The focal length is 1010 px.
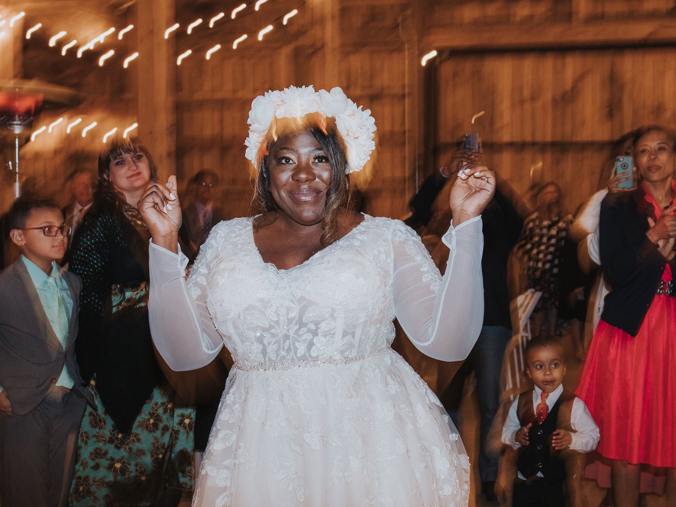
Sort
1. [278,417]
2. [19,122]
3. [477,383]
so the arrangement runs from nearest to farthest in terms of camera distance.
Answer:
[278,417] → [477,383] → [19,122]

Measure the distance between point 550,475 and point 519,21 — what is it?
9.66 metres

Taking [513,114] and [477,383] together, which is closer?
[477,383]

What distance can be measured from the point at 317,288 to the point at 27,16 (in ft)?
32.1

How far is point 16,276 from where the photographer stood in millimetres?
3144

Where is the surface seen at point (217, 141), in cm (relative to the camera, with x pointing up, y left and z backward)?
(138, 149, -1251)

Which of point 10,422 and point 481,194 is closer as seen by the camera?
point 481,194

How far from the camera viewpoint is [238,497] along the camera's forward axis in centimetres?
221

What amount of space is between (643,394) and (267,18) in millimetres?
9283

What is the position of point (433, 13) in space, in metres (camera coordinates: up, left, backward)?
(2.95, -1.18, -12.57)

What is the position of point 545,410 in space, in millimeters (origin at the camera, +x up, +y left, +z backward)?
(-554, -733, -3594)

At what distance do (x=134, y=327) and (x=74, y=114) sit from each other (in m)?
10.7

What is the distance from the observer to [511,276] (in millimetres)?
6784

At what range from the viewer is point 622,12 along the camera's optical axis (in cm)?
1203

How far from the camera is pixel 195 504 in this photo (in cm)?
229

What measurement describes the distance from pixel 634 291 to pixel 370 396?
5.67 feet

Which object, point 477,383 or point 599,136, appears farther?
point 599,136

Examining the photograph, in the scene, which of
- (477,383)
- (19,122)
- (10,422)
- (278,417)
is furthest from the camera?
(19,122)

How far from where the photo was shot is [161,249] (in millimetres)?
2349

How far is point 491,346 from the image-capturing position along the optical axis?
16.1 feet

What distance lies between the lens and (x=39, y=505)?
3042 millimetres

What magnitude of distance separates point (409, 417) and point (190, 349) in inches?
21.6

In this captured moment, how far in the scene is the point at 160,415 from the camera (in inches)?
134
